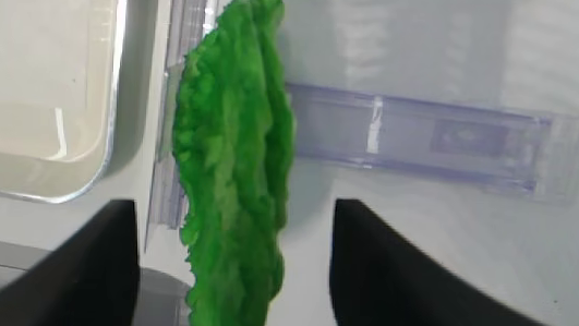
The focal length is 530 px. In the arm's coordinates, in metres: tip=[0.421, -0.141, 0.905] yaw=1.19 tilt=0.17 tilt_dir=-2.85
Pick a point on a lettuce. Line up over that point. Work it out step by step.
Lettuce: pixel (236, 196)
Going straight down, the gripper lands at: (246, 177)
Error right in the picture ≈ -0.003 m
Error up in the picture ≈ -0.007 m
Picture right, in the arm's axes = (cos(yaw), sin(yaw)) = (cos(1.19), sin(1.19)) = (0.372, 0.928)
Picture up, in the arm's axes = (-sin(yaw), cos(yaw)) = (-0.928, 0.372)
Move = error right × picture right + error up × picture up = -0.003 × (0.372, 0.928) + (-0.007) × (-0.928, 0.372) = (0.005, -0.005) m
Goal = tip + move = (0.421, -0.141) + (0.005, -0.005) = (0.426, -0.146) m
Distance to move = √(0.005² + (-0.005)²) = 0.007 m
Lined up before the move (within 0.02 m)? 0.007 < 0.02, so yes
